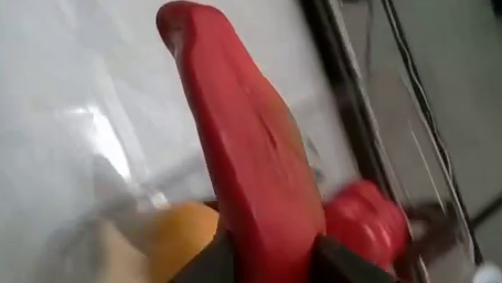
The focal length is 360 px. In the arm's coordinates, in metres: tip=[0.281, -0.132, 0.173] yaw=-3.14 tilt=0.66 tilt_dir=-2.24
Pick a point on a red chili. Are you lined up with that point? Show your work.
Red chili: at (252, 199)
Spot straight below the gripper: (273, 251)
Offset right in the image ≈ -0.013 m
Offset up in the image ≈ 0.014 m
Image right, in the arm's axes = (cos(yaw), sin(yaw)) = (cos(-3.14), sin(-3.14)) = (-1.000, -0.002)
Image up, in the arm's axes = (-sin(yaw), cos(yaw)) = (0.002, -1.000)
Move = offset right * image right + offset up * image up = -0.013 * (-1.000, -0.002) + 0.014 * (0.002, -1.000) = (0.013, -0.014) m
New position = tip + move = (0.281, -0.132) + (0.013, -0.014) = (0.294, -0.146) m
Length of the move = sqrt(0.013^2 + (-0.014)^2) = 0.019 m
Lined up (within 0.02 m)? 0.019 < 0.02, so yes
